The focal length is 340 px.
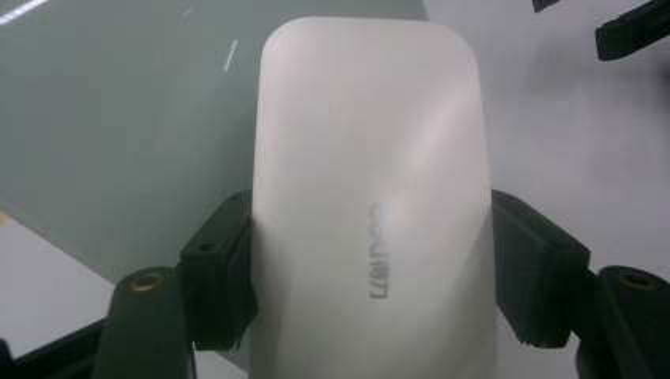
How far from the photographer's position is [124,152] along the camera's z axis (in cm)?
10.2

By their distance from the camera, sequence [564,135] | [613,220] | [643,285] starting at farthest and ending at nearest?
[564,135]
[613,220]
[643,285]

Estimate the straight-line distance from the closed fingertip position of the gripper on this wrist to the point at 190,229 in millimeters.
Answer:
59

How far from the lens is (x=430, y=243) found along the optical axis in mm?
81

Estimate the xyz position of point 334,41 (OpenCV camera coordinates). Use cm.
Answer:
(0.0, -3.9, 8.9)

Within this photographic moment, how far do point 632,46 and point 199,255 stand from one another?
0.865ft

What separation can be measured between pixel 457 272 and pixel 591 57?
350 mm

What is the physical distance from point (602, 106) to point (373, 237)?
0.298 metres

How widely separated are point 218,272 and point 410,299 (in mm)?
43

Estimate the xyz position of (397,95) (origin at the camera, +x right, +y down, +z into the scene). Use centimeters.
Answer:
(1.6, -2.4, 8.7)

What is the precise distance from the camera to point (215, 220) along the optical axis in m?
0.079

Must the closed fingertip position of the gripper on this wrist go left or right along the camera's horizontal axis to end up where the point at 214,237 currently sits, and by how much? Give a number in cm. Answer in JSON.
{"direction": "left", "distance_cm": 3.5}

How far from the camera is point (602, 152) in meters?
0.249

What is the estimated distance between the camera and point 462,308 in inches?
3.16

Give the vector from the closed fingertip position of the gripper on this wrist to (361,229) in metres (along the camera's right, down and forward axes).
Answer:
(-0.004, 0.002, -0.033)

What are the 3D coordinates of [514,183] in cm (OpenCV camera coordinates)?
(12.7, -0.4, 24.3)

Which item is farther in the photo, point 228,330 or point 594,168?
point 594,168

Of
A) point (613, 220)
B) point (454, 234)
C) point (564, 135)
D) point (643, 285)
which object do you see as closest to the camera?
point (643, 285)

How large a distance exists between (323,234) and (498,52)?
1.156ft

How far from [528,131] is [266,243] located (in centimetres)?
26.5

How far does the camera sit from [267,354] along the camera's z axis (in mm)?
79

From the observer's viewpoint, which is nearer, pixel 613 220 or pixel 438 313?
pixel 438 313

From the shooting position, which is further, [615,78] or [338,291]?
[615,78]

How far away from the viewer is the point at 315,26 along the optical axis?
0.090 m

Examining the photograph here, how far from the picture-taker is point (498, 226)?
8.3 centimetres

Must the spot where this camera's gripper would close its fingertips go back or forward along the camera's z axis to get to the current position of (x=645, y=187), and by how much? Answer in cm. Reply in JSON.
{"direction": "forward", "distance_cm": 11.3}

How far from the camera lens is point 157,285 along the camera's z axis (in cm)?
6.4
